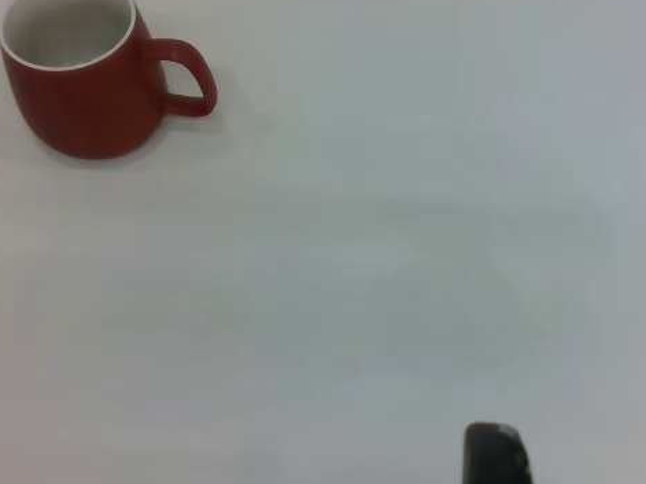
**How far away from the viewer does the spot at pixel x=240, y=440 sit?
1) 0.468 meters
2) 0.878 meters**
1)

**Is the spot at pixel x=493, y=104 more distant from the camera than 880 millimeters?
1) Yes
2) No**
2)

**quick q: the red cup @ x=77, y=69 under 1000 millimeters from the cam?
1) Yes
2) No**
1)

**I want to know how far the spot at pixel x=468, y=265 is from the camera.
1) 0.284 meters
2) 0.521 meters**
2)

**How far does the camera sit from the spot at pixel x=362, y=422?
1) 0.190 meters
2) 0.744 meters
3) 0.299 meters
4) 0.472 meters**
4)

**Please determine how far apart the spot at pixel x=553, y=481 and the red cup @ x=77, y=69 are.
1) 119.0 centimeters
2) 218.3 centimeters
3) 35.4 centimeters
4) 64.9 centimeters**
3)

